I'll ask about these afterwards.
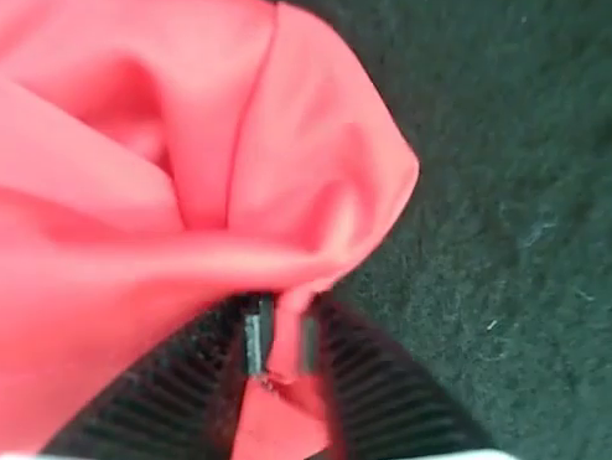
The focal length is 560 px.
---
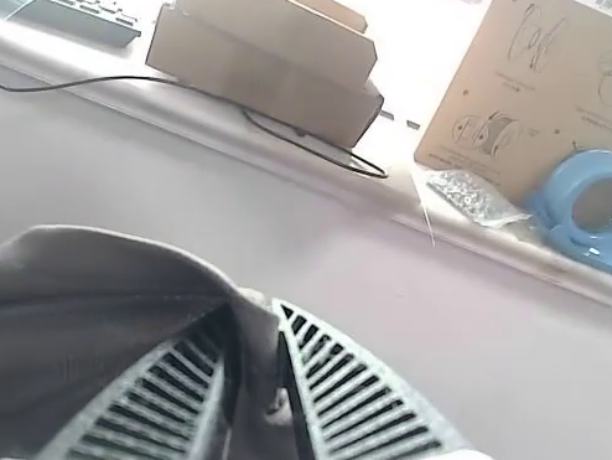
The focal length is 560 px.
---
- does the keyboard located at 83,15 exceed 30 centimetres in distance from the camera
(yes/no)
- yes
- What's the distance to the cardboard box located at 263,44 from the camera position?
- Depth: 47.6 centimetres.
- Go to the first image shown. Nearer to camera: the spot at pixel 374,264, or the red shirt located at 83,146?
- The red shirt located at 83,146 is closest.
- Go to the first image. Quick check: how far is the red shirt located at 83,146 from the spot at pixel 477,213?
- It comes to 9.1 centimetres.
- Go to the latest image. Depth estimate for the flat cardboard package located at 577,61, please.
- It's about 48.8 centimetres away.
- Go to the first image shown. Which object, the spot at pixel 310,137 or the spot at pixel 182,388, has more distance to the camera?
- The spot at pixel 310,137 is the farther one.
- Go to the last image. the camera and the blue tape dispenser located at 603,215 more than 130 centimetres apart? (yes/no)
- no
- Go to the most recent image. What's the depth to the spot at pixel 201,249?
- It's 53.0 centimetres away.
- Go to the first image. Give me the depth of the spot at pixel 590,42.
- Around 11.9 centimetres.
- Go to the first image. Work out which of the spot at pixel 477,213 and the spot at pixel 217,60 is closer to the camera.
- Closer: the spot at pixel 217,60
